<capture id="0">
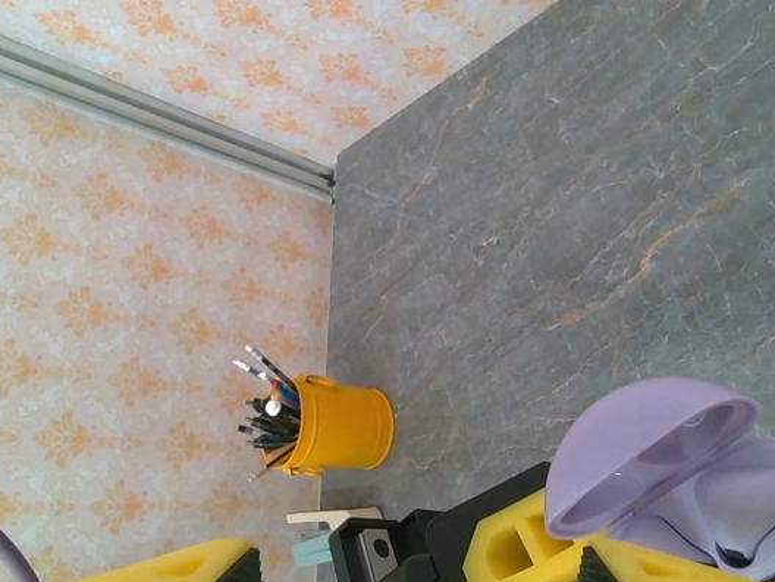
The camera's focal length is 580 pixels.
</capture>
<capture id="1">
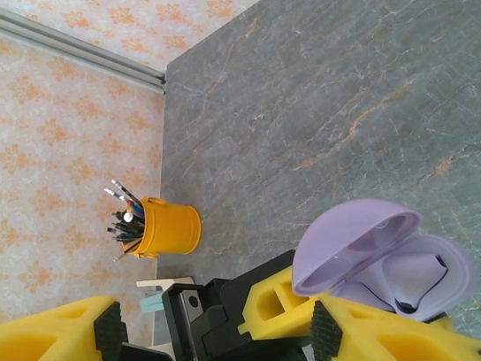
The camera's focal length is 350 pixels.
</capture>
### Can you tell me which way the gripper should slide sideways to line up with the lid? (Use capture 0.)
Right.

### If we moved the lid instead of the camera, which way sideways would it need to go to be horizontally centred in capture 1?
Left.

